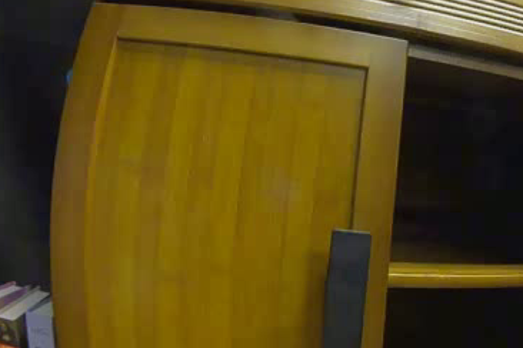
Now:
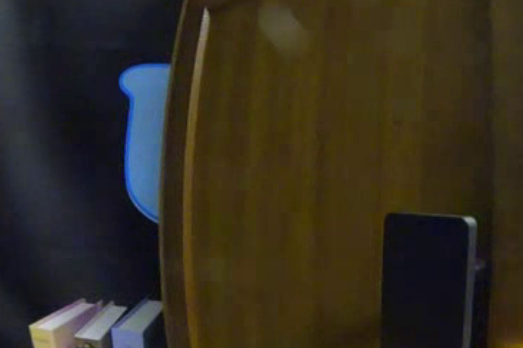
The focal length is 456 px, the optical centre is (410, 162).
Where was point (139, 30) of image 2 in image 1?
hidden
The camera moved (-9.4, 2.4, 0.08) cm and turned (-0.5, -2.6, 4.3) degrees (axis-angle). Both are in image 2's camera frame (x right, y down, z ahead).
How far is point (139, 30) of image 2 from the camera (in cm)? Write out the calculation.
Match in image 1: hidden, so can't triangulate
Depth by eye: about 67.0 cm
